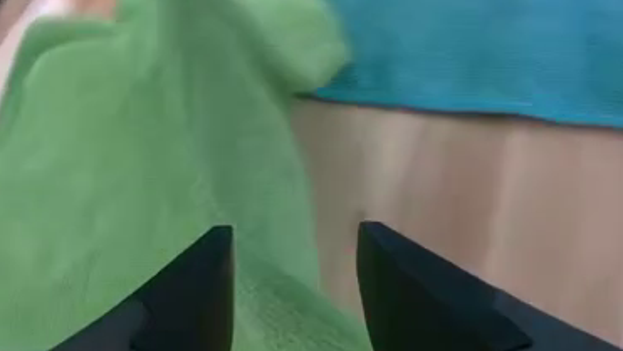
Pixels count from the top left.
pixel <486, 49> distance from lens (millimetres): 253
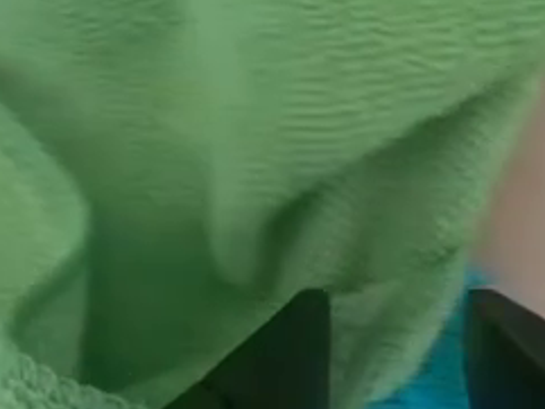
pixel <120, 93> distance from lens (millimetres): 118
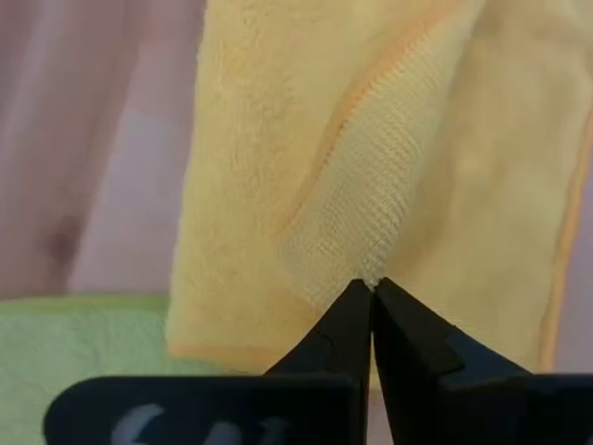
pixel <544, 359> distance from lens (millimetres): 144
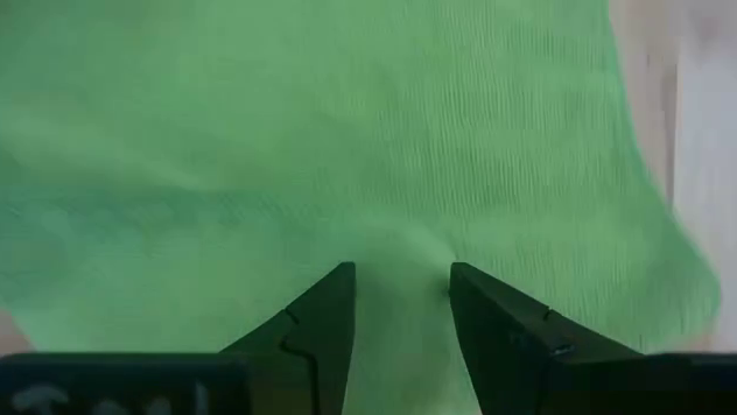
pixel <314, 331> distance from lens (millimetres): 66
